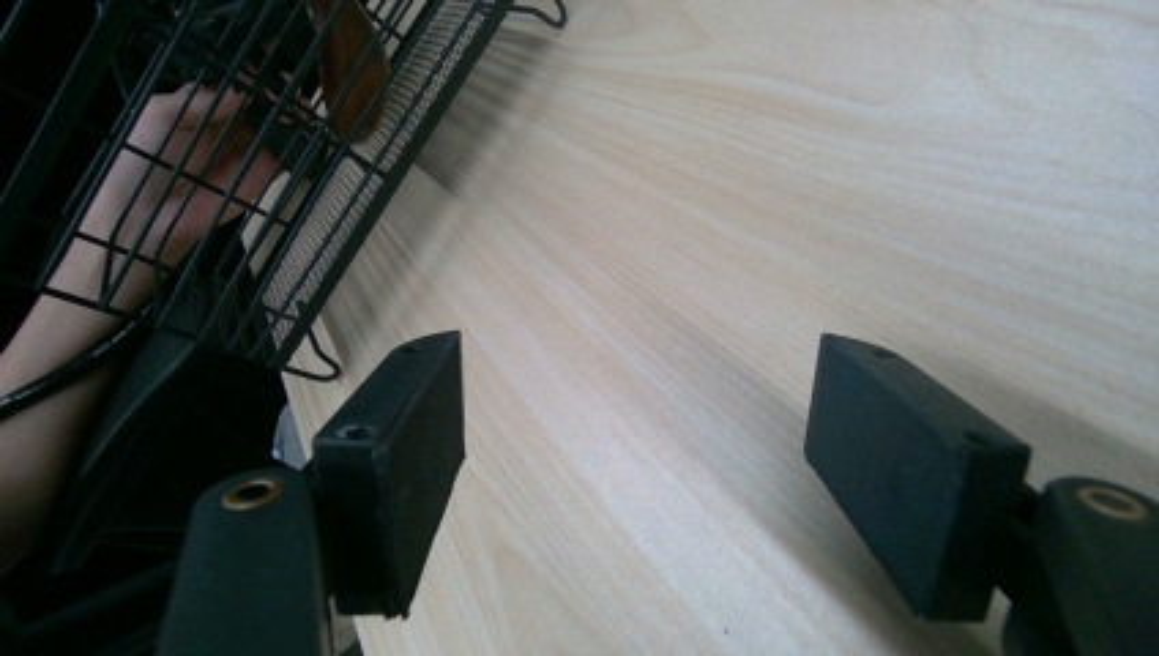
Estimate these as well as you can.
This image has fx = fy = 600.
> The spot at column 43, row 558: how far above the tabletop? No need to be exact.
0.03 m.
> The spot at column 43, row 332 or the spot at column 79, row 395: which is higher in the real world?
The spot at column 43, row 332.
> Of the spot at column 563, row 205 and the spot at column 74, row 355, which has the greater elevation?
The spot at column 74, row 355.
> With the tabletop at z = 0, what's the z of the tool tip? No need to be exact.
0.04 m.
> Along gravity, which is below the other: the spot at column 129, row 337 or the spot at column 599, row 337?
The spot at column 599, row 337.
